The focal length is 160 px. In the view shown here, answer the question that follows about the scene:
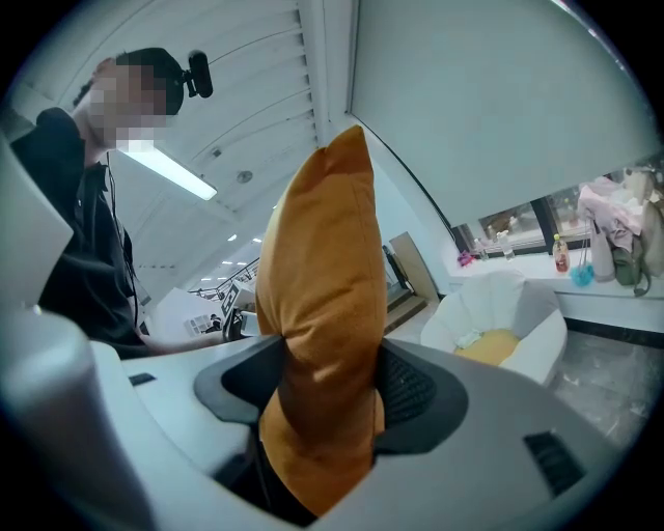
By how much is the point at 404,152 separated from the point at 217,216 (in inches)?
104.31

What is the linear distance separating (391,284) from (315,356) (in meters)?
2.862

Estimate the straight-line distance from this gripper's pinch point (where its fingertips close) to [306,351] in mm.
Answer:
17

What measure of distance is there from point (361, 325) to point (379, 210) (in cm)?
225.9

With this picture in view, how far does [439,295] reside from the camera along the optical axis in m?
1.770

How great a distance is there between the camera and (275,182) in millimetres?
2491

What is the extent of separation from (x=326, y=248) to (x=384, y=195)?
1931 mm

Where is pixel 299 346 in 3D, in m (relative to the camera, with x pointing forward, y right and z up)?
(0.094, -0.020, -0.055)

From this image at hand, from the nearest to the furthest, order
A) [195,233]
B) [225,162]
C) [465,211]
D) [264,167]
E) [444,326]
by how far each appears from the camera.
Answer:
[444,326] → [465,211] → [225,162] → [264,167] → [195,233]

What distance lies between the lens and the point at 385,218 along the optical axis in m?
2.081

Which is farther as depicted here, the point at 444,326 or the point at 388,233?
the point at 388,233

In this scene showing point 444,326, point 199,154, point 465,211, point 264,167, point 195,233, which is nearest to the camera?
point 444,326

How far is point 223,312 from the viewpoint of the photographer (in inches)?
9.03

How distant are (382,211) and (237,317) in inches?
84.74

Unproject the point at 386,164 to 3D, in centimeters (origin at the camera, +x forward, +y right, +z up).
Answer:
(146.6, 59.8, 104.1)

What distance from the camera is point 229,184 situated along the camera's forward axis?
189.6 cm

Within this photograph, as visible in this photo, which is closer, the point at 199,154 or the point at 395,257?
the point at 199,154

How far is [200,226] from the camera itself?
2220mm

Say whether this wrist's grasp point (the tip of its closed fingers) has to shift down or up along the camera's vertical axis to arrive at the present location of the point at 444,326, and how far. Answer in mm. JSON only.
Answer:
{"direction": "down", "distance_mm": 406}

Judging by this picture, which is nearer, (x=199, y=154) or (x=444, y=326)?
(x=444, y=326)

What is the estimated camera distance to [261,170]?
2058mm

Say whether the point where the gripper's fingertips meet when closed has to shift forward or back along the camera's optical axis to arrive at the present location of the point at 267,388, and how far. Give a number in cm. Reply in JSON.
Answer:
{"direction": "back", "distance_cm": 2.5}

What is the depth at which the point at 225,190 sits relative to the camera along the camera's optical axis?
1948 mm

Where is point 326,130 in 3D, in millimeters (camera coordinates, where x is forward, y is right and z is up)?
(1761, -56, 1788)

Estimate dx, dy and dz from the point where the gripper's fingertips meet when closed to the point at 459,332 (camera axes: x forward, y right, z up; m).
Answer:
(0.739, 0.890, -0.432)

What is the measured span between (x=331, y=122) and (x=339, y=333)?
7.798 ft

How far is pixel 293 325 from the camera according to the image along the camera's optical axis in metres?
0.097
